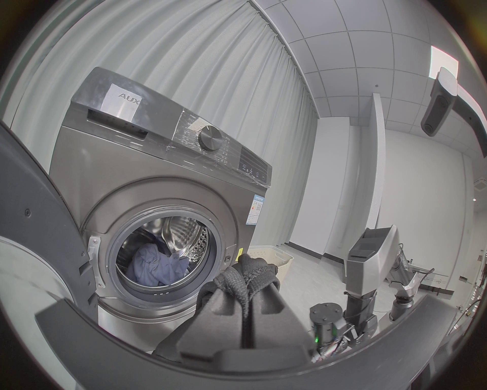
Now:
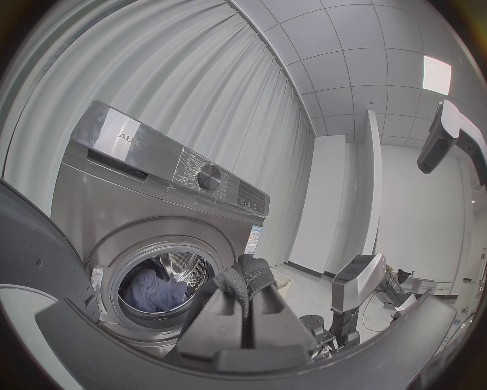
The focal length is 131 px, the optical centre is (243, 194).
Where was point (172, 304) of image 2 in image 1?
[174, 278]
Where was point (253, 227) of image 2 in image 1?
[255, 196]
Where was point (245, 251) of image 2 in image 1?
[247, 223]
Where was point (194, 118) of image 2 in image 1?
[194, 94]
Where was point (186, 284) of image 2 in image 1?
[189, 259]
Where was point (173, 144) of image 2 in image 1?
[173, 104]
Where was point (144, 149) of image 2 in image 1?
[144, 108]
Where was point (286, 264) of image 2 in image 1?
[287, 245]
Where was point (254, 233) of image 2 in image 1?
[256, 203]
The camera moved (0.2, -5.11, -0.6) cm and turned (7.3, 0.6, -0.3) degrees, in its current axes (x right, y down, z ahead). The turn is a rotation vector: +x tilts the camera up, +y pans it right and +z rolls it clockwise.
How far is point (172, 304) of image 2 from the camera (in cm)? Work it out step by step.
Same point in image 1: (174, 278)
Lens distortion: too large to triangulate
Depth ≈ 38.7 cm
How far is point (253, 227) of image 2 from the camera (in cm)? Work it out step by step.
Same point in image 1: (255, 196)
Lens distortion: small
Corrected for the turn = (255, 196) rotated by (-7.3, -0.6, 0.3) degrees = (254, 213)
Shift in y = 213 - 227 = -14 px
Pixels from centre = 213 - 194 = 19 px
Depth = (focal length × move down - pixels from centre × move ahead) / shift = (131 × (-5.11) - 19 × (-0.6)) / (-14) = (-669.41 - (-11.4)) / (-14) = -658.01 / (-14) = 47.0 cm
